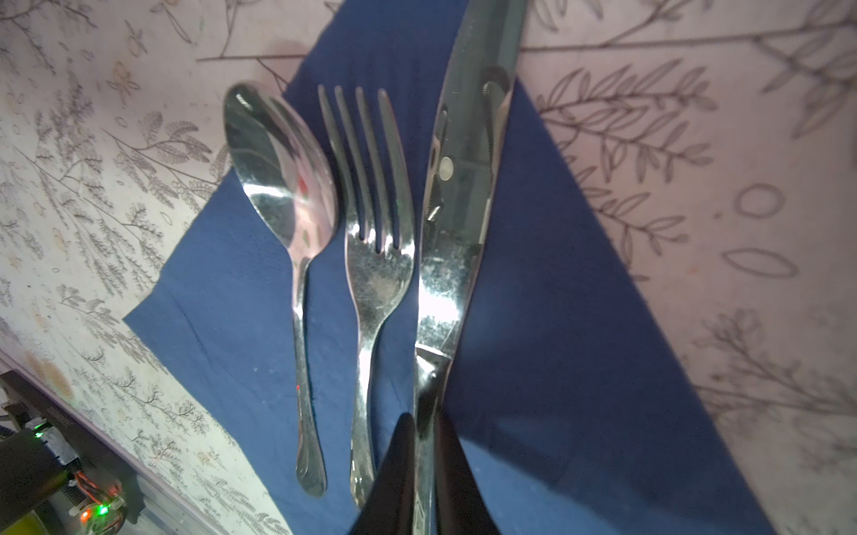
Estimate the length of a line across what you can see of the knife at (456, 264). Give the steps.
Physical size ~ 1.5 cm
Edges: (420, 258), (478, 268)
Apparent size = sqrt((478 - 420)**2 + (268 - 258)**2) = 59 px
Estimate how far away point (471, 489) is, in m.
0.064
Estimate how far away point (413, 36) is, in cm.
6.6
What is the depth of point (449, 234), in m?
0.076
